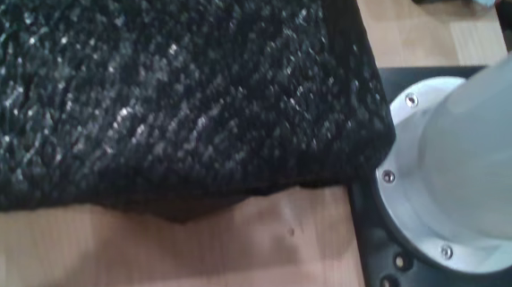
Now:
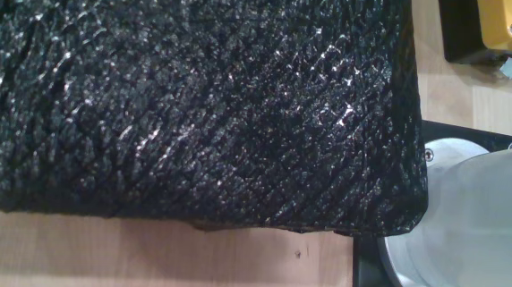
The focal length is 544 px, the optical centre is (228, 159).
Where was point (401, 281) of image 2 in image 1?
[412, 239]
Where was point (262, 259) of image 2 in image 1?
[253, 244]
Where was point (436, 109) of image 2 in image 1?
[414, 55]
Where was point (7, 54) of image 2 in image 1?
out of view
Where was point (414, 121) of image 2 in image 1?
[362, 51]
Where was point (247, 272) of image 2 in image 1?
[238, 260]
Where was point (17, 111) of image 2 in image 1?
out of view
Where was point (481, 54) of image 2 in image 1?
out of view
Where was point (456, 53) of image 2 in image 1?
out of view
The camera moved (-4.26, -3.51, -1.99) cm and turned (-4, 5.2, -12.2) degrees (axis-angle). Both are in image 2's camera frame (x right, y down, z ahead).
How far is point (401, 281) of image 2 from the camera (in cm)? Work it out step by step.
In image 1: (412, 239)
Lens distortion: small
Corrected for the turn = (412, 239) rotated by (4, -5.2, 12.2) degrees = (341, 230)
Disparity in x = 341 − 401 = -60 px
Pixels from centre = 341 − 228 = 113 px
Depth = (focal length × move right − pixels from centre × move ahead) / disparity = (544 × (-4.26) − 113 × (-1.99)) / (-60) = (-2317.44 − (-224.87)) / (-60) = -2092.57 / (-60) = 34.9 cm
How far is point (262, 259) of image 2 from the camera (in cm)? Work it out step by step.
In image 1: (253, 244)
Lens distortion: small
Corrected for the turn = (253, 244) rotated by (4, -5.2, 12.2) degrees = (190, 204)
Disparity in x = 190 − 262 = -72 px
Pixels from centre = 190 − 228 = -38 px
Depth = (focal length × move right − pixels from centre × move ahead) / disparity = (544 × (-4.26) − (-38) × (-1.99)) / (-72) = (-2317.44 − 75.62) / (-72) = -2393.06 / (-72) = 33.2 cm
